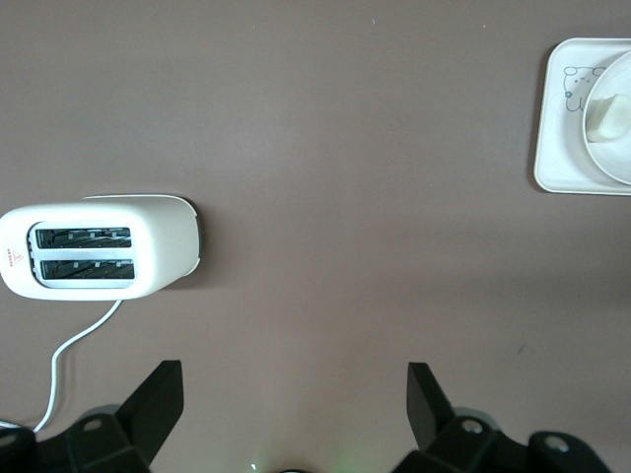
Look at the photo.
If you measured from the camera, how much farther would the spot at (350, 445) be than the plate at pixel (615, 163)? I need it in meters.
approximately 0.112m
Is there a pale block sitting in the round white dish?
Yes, a pale block is sitting in the round white dish.
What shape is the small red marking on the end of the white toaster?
Triangle
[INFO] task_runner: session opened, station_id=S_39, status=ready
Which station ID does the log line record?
S_39
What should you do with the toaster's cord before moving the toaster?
Unplug it first
